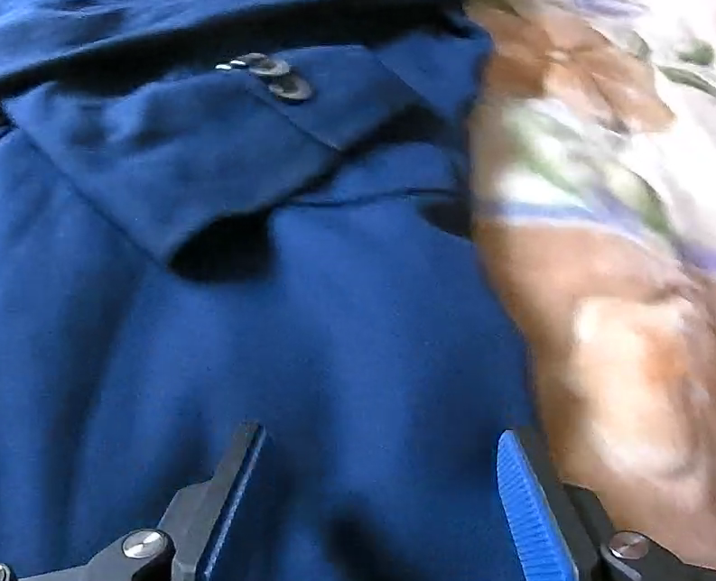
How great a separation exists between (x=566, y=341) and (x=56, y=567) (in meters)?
0.16

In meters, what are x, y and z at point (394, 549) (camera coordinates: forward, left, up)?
(0.109, -0.007, -0.055)

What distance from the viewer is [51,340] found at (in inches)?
5.53

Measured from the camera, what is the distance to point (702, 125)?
0.28 metres

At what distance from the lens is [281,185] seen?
7.40 inches

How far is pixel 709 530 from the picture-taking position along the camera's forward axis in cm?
11.7

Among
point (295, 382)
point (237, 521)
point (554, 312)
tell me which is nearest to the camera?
point (237, 521)

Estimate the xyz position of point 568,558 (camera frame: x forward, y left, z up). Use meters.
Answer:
(0.068, -0.029, -0.038)

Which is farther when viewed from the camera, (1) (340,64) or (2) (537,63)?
(2) (537,63)

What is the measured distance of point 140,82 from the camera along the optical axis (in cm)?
23.1

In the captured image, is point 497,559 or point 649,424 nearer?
point 497,559

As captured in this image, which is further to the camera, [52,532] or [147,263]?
[147,263]

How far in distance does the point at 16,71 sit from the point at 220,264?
0.17 metres

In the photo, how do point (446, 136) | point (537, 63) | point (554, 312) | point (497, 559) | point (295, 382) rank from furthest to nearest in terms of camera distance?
point (537, 63) > point (446, 136) > point (554, 312) > point (295, 382) > point (497, 559)

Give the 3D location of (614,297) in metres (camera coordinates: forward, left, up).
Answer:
(0.179, -0.089, -0.002)

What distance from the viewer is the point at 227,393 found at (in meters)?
0.14

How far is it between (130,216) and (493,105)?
185mm

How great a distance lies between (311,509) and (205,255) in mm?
87

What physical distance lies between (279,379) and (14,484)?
7.6cm

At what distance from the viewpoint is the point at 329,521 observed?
0.11 m

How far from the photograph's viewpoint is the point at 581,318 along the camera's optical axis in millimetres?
173

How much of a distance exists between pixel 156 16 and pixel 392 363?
233 mm

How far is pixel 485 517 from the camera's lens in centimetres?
11.3
